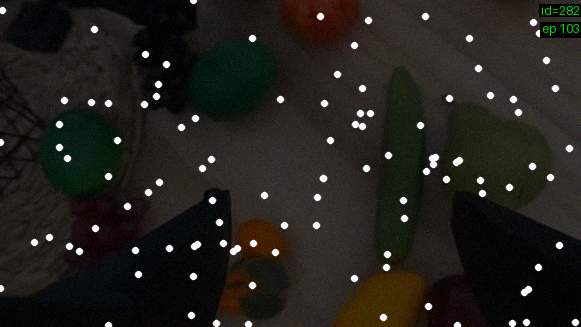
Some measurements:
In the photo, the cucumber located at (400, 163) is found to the right of the gripper.
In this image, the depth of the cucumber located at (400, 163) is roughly 34.5 cm.
